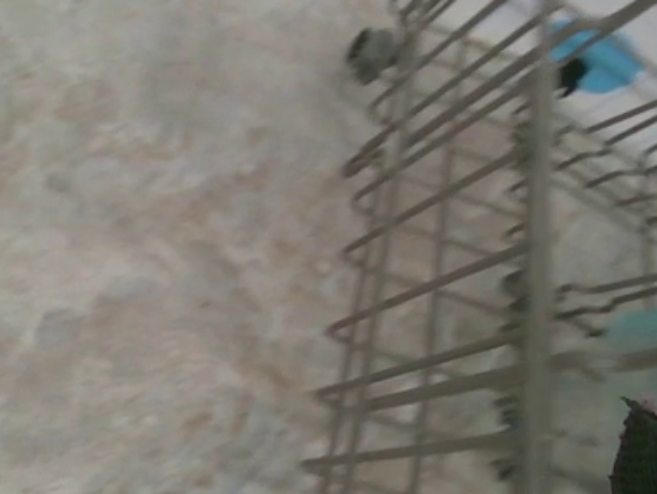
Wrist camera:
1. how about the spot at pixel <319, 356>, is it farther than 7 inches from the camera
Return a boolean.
True
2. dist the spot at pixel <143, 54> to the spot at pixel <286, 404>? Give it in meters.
0.191
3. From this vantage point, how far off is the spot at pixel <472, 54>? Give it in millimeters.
496
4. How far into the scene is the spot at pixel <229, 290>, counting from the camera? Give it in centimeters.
32.4
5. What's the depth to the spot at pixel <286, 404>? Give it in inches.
12.6
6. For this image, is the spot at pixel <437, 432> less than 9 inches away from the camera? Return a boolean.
False
